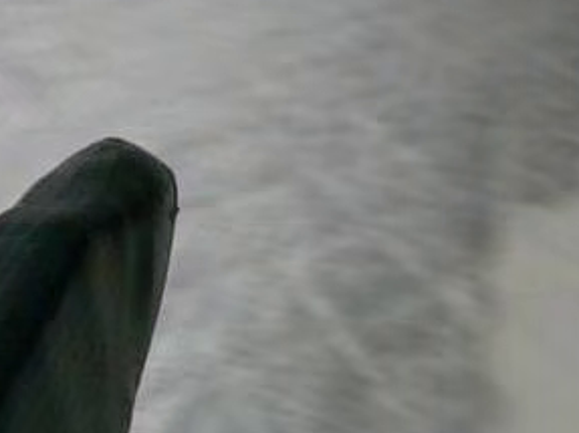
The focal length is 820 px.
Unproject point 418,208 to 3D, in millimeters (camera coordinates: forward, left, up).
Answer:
(757, -120, 8)

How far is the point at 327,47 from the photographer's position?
101.0cm

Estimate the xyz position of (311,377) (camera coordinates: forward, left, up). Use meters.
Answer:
(0.607, -0.017, -0.116)

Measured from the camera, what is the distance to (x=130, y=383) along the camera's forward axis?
0.303 ft

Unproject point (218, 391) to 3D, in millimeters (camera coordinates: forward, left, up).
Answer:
(601, 48, -123)

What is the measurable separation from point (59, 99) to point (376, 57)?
1.207 ft

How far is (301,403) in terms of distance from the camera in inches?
23.23

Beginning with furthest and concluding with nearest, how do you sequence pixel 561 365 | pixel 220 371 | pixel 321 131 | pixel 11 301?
pixel 321 131, pixel 220 371, pixel 561 365, pixel 11 301

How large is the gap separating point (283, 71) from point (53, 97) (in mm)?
258

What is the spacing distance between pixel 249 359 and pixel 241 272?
0.309ft

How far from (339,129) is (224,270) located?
0.783 ft

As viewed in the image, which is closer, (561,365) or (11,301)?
(11,301)

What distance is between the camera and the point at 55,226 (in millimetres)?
77

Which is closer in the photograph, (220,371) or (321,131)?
(220,371)

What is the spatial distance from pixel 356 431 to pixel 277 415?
0.056 metres

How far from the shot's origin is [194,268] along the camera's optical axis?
27.66 inches

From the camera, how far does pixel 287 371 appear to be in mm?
613

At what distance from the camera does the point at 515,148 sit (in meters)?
0.827

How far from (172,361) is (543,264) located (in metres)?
0.278

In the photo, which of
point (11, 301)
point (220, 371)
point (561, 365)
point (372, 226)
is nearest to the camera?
point (11, 301)

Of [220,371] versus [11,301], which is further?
[220,371]

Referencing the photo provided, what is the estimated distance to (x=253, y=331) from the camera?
64.5cm

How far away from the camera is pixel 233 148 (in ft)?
2.763
